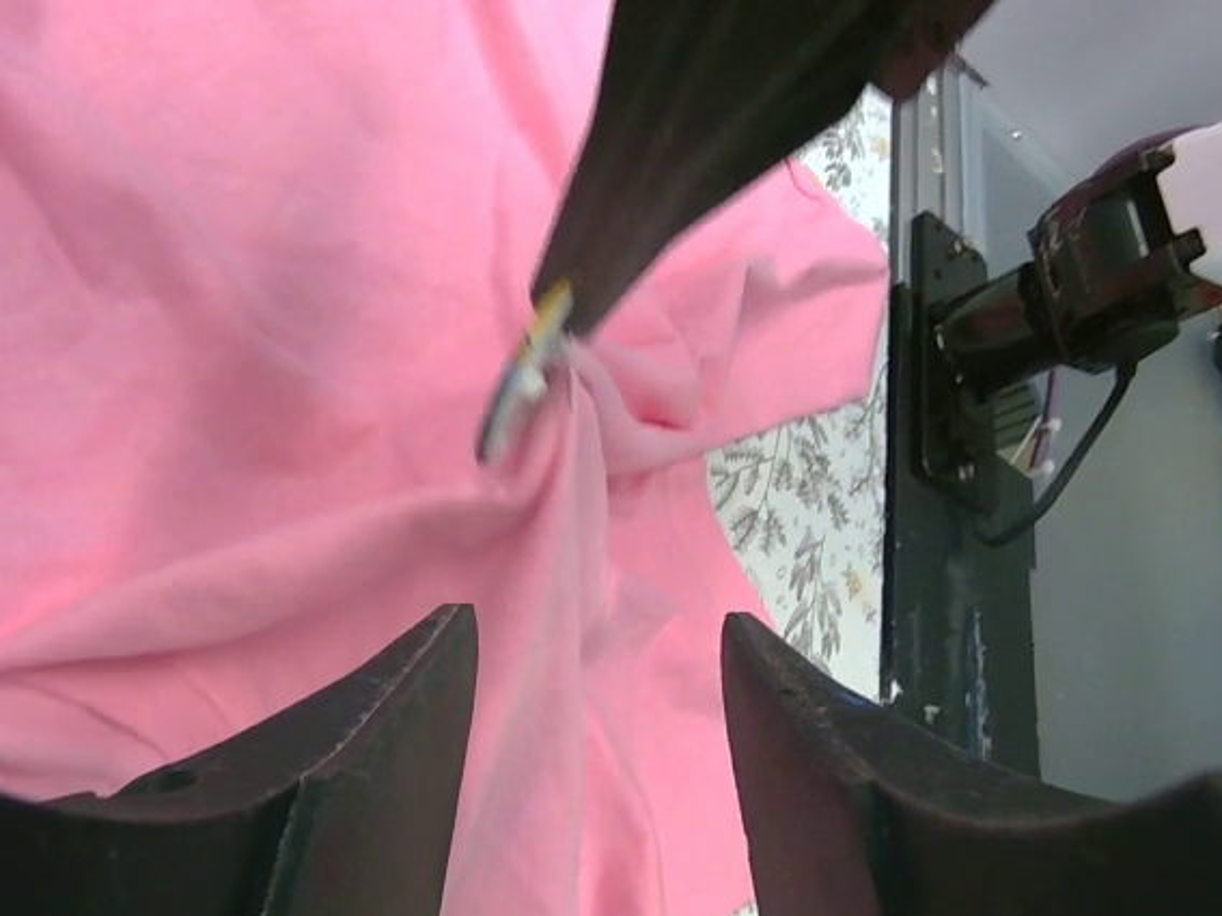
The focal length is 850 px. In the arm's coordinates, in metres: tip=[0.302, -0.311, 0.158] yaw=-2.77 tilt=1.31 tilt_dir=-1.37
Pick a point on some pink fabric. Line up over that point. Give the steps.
Pink fabric: at (240, 231)
Where the gripper would land: (354, 723)
Error right in the image ≈ -0.059 m
Error up in the image ≈ 0.153 m
Image right, in the arm's axes = (cos(yaw), sin(yaw)) = (cos(-2.77), sin(-2.77)) = (-0.932, -0.363)
Image up, in the arm's axes = (-sin(yaw), cos(yaw)) = (0.363, -0.932)
Move = error right × image right + error up × image up = -0.059 × (-0.932, -0.363) + 0.153 × (0.363, -0.932) = (0.111, -0.121) m
Goal = tip + move = (0.302, -0.311) + (0.111, -0.121) = (0.413, -0.432) m
Length of the move = √(0.111² + (-0.121)²) = 0.164 m
Already lined up (within 0.02 m)? 0.164 ≥ 0.02, so no
